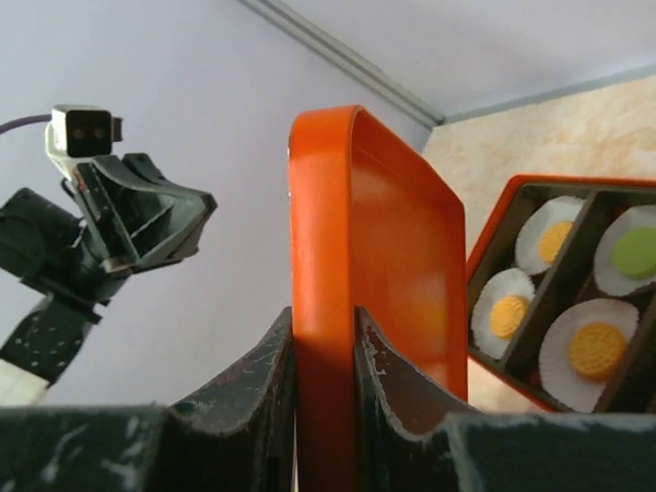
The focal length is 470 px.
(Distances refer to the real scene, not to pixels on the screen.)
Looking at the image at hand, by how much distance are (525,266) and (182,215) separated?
35.2cm

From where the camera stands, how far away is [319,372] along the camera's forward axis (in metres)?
0.12

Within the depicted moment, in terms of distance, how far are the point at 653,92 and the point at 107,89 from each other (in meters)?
0.74

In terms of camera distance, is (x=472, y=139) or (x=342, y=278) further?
(x=472, y=139)

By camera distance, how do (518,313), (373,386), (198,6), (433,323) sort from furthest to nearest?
(198,6) > (518,313) > (433,323) > (373,386)

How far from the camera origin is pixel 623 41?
1.625ft

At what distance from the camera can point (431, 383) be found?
0.09 m

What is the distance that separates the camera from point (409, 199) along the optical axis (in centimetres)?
22.7

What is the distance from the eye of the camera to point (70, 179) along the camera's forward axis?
396mm

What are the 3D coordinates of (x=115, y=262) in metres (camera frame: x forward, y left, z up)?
(0.382, 0.170, -0.014)

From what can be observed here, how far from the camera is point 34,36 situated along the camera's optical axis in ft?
2.33

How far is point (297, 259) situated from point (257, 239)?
738mm

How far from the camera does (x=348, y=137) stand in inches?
4.75

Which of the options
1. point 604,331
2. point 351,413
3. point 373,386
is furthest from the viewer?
point 604,331

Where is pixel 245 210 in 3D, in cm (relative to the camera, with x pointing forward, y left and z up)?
(83.6, 14.4, 6.2)

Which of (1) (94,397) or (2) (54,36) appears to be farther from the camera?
(1) (94,397)

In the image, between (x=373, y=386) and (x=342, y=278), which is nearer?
(x=373, y=386)

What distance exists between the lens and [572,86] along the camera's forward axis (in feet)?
1.98

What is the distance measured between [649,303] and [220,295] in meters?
0.65

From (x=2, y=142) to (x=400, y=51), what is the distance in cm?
62.6

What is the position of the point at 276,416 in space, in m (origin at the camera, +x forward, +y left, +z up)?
(0.075, 0.008, -0.027)

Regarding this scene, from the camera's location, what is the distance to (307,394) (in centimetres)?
11.6

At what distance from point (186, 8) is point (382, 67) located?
0.34 meters
